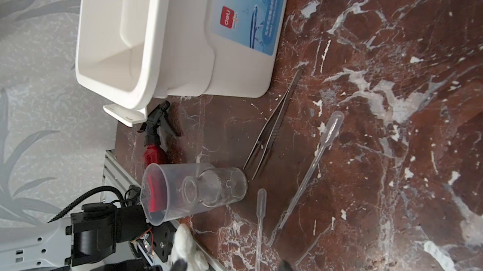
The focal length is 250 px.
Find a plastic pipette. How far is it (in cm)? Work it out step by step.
Location: (330, 133)
Opposite edges: (282, 227), (341, 111)
Size in the image = √((341 − 282)² + (227 − 111)²) = 130 px
Physical size ≈ 14.0 cm
Depth = focal length × physical size / size in the image = 250 × 14.0 / 130 = 26.9 cm
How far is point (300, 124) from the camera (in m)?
0.285
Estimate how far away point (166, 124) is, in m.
0.477
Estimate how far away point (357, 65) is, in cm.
24.2
